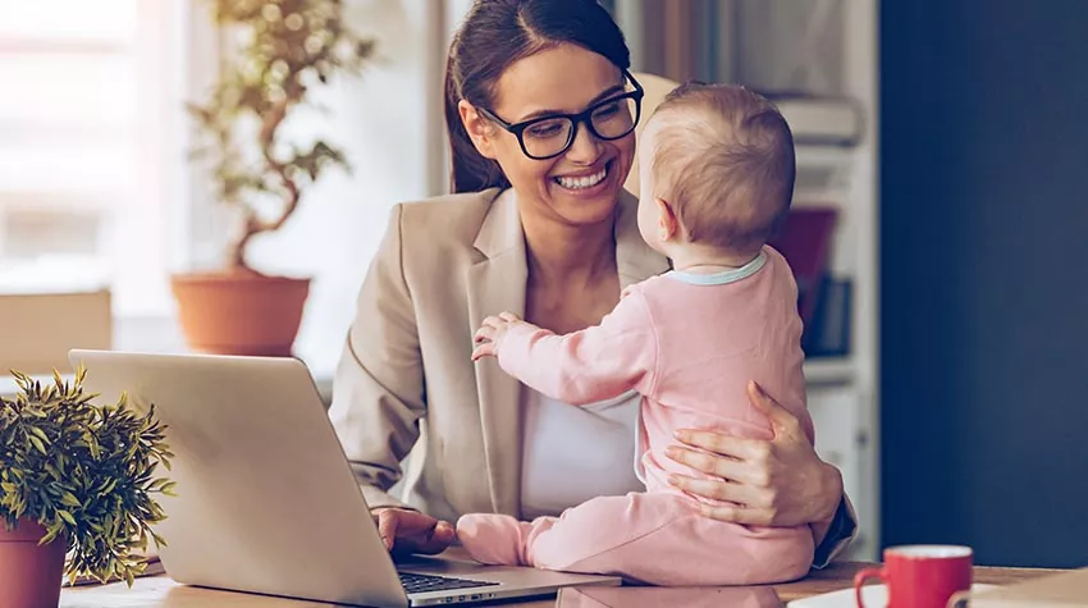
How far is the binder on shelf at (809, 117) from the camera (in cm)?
429.6
